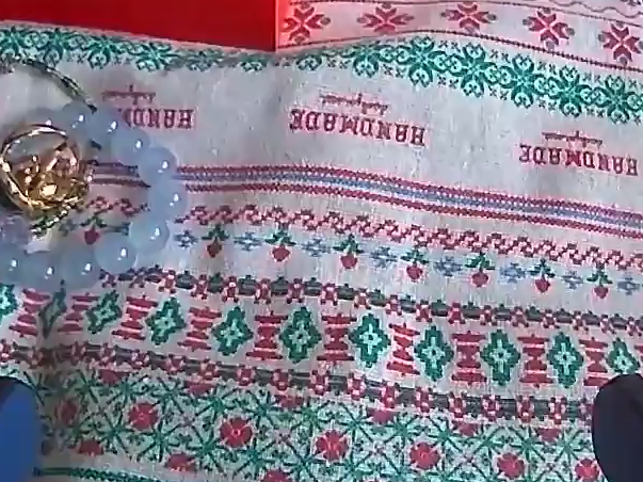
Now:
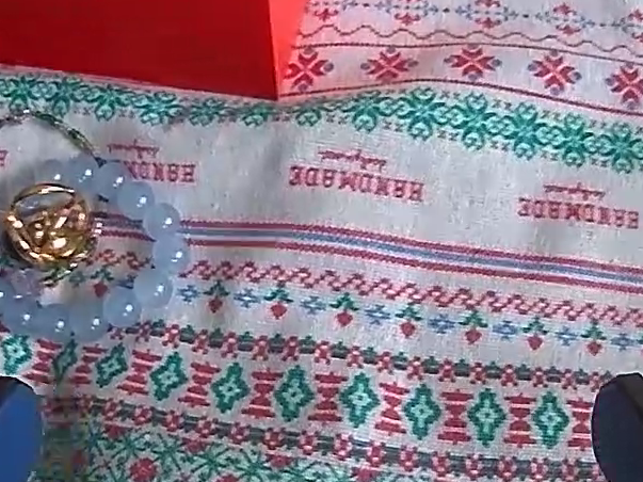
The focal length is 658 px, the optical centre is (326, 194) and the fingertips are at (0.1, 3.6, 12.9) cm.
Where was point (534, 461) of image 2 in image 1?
[552, 400]
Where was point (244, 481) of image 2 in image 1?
[253, 423]
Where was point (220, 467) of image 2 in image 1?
[226, 409]
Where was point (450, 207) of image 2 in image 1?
[452, 151]
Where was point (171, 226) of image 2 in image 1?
[167, 171]
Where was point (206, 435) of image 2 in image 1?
[209, 377]
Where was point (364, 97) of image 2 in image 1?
[363, 45]
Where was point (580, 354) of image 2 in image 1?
[588, 297]
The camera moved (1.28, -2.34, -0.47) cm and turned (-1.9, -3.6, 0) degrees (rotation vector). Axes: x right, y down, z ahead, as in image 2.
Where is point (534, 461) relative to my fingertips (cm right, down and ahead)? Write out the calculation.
Match in image 1: (552, 400)
Lens distortion: too large to triangulate
Depth ≈ 16.3 cm
Right of the camera ≈ 5.7 cm
Down from the camera ≈ 7.3 cm
From the fingertips = (right, down, depth) − fingertips = (5.7, 7.3, 16.3) − (0.1, 3.6, 12.9) = (5.6, 3.7, 3.4) cm
Between the fingers? no
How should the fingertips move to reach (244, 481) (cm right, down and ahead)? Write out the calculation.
Match in image 1: (253, 423)
Lens distortion: too large to triangulate
Depth ≈ 15.4 cm
Right of the camera ≈ -2.1 cm
Down from the camera ≈ 7.2 cm
From the fingertips = (right, down, depth) − fingertips = (-2.1, 7.2, 15.4) − (0.1, 3.6, 12.9) = (-2.2, 3.6, 2.5) cm
Between the fingers? no
